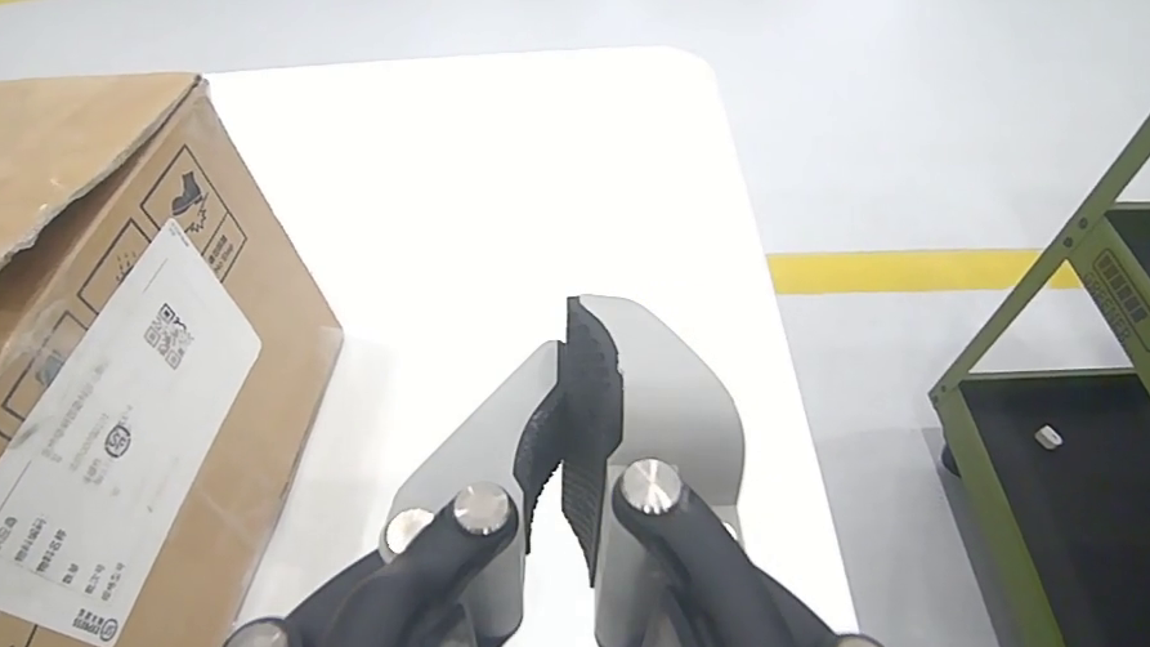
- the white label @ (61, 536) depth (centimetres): 18
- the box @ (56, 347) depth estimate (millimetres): 175
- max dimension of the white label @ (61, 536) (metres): 0.13
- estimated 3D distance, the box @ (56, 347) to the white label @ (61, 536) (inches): 2
